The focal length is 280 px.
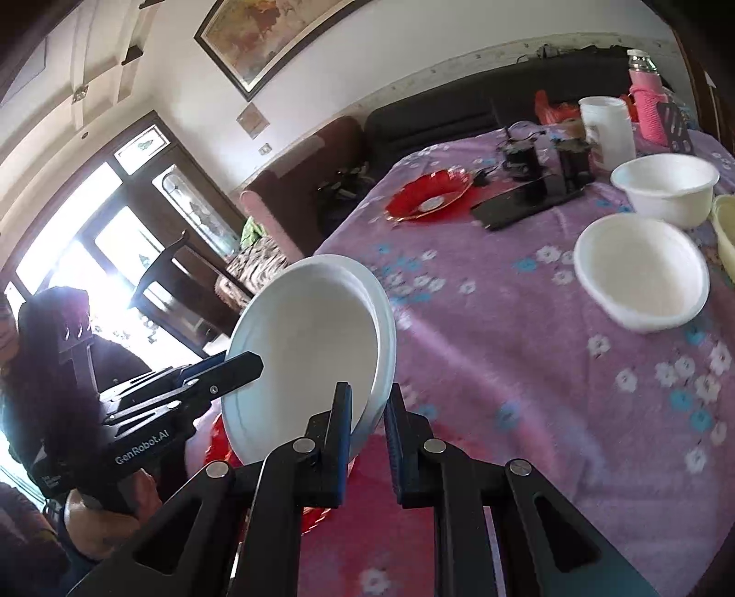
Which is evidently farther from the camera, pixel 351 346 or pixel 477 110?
pixel 477 110

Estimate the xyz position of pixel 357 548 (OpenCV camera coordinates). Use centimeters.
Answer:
(-0.4, 17.9, 16.5)

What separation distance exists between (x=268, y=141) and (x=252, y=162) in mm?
400

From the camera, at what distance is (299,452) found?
7.6 centimetres

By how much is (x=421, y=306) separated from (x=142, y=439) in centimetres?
28.0

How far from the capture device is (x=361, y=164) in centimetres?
160.8

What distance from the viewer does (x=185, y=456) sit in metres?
0.34

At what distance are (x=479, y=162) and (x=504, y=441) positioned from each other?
510 millimetres

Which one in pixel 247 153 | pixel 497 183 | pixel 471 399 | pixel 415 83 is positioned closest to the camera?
pixel 471 399

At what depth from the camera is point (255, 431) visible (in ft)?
0.53

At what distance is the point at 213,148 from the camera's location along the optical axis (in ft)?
7.80

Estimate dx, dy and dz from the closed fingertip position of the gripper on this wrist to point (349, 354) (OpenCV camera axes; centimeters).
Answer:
(-0.9, -1.6, 3.1)

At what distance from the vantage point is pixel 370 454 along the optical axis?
0.734ft

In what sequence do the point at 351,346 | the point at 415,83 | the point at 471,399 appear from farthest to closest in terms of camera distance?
the point at 415,83 → the point at 471,399 → the point at 351,346

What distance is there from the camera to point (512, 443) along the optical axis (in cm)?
16.6

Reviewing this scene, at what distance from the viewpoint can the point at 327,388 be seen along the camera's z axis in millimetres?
164

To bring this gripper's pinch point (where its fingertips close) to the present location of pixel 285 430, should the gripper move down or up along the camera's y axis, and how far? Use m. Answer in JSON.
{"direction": "down", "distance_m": 0.034}

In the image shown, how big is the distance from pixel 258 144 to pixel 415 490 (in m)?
2.89

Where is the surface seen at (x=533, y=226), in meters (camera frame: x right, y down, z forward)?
(0.205, -0.110, 0.283)

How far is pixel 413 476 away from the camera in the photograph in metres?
0.07

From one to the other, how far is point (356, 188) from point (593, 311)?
1.43 meters

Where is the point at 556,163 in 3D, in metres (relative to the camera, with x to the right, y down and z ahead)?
(0.309, -0.246, 0.322)

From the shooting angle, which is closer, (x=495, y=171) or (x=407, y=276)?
(x=407, y=276)

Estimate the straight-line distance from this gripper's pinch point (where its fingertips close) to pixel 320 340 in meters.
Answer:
0.06

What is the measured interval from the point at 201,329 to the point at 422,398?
3.17 metres

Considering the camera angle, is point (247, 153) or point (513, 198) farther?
point (247, 153)

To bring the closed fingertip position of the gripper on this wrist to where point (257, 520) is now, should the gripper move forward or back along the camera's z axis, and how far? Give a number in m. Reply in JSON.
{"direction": "back", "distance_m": 0.081}
